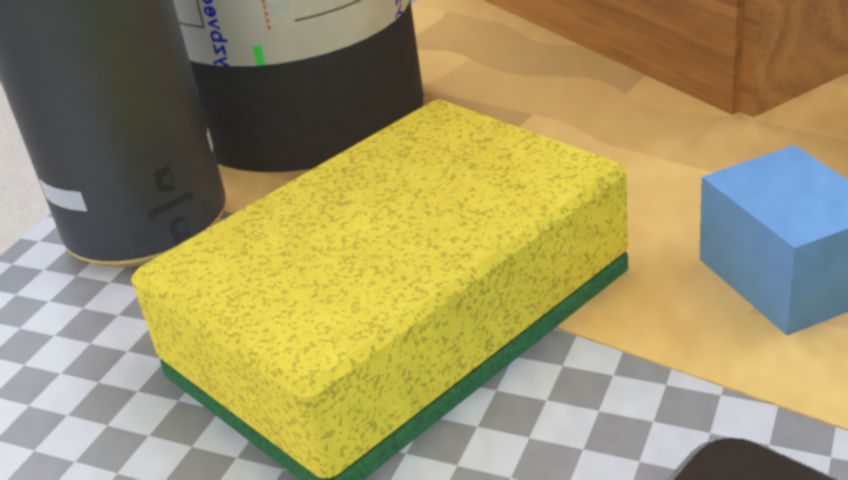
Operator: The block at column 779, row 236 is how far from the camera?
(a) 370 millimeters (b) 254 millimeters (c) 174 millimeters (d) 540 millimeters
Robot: b
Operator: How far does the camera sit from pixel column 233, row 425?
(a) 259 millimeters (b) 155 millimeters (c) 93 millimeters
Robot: a
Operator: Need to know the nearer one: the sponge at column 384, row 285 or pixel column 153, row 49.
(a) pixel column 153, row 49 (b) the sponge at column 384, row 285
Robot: b
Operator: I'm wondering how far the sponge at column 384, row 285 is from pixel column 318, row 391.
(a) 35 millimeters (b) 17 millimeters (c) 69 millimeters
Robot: a
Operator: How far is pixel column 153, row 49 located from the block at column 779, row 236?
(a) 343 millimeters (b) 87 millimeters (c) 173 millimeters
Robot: c
